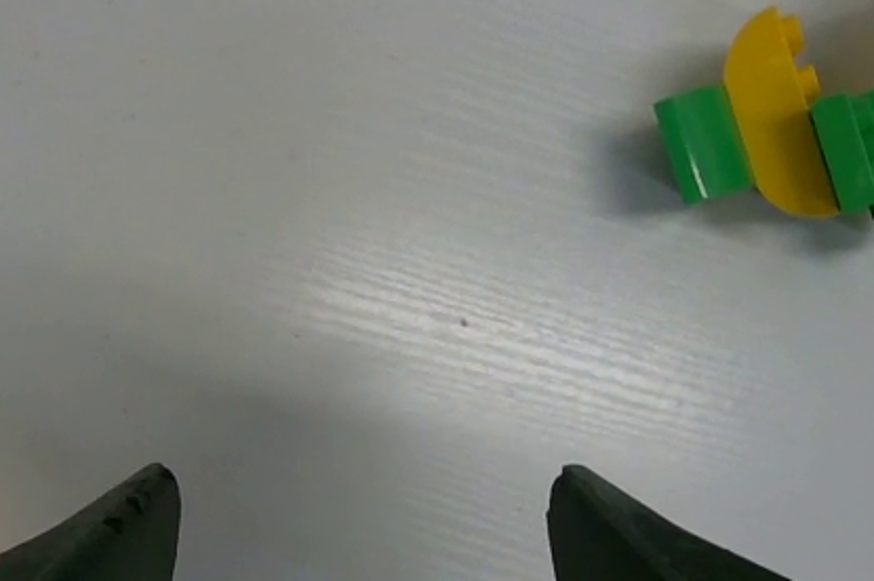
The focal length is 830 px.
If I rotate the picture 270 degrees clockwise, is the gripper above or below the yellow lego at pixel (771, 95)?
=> below
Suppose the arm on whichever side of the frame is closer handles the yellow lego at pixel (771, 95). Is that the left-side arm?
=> no
